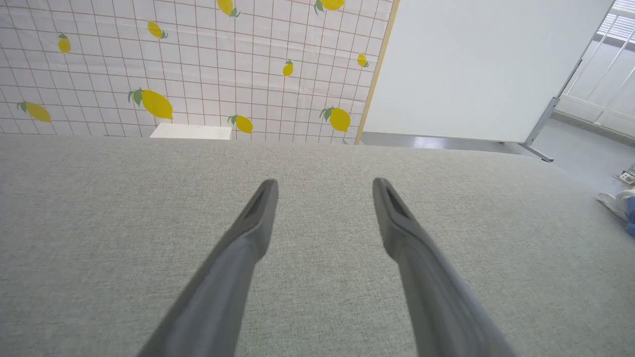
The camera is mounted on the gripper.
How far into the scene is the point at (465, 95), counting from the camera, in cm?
approx. 112.9 cm
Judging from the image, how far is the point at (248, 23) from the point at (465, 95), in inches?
approx. 39.6 in
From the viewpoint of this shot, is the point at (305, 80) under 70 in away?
yes
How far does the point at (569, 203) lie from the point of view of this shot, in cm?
approx. 34.2 cm
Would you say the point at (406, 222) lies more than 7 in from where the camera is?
no
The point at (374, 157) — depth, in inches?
approx. 13.8 in
